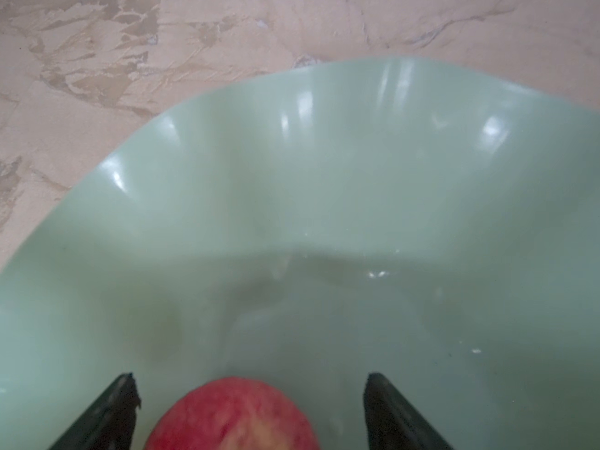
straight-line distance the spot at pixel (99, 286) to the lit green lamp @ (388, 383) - not in this picture
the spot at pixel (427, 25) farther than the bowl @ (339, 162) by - 8.8 cm
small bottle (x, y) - not in frame
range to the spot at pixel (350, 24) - 20.2 cm
